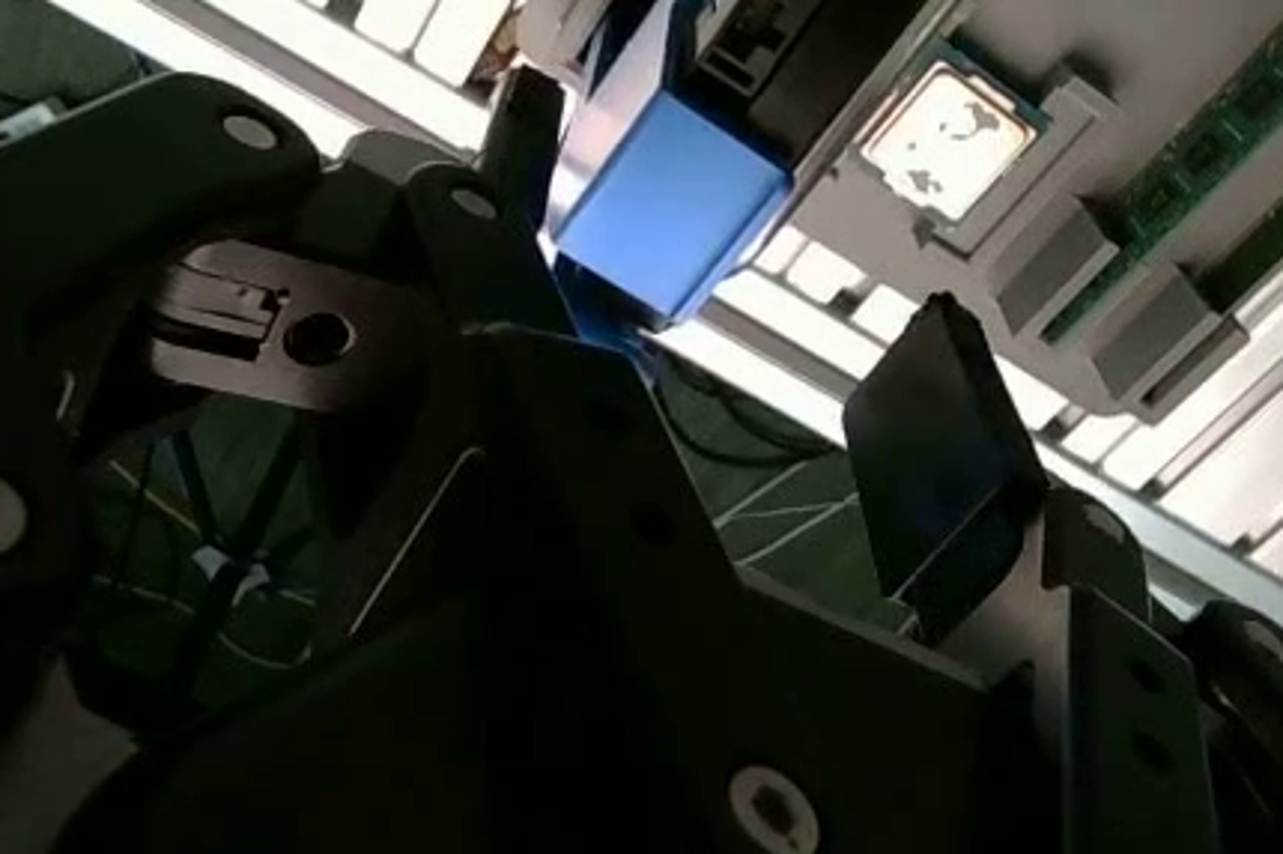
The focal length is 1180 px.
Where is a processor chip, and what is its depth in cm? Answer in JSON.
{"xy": [950, 138], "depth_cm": 29.3}
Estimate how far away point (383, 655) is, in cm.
7.4
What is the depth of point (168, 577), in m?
1.540
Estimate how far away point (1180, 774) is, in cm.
8.7
